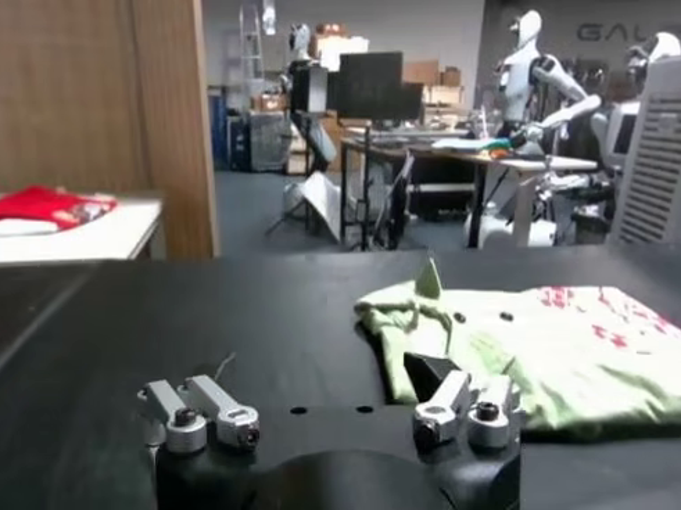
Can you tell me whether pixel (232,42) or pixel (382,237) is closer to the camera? Measured from the camera, the closer of pixel (232,42) and pixel (382,237) is pixel (382,237).
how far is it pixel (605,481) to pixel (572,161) The vector from pixel (605,481) to pixel (572,161) has a length of 6 feet.
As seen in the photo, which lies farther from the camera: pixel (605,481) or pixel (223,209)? Of pixel (605,481) and pixel (223,209), the one sitting further away is pixel (223,209).
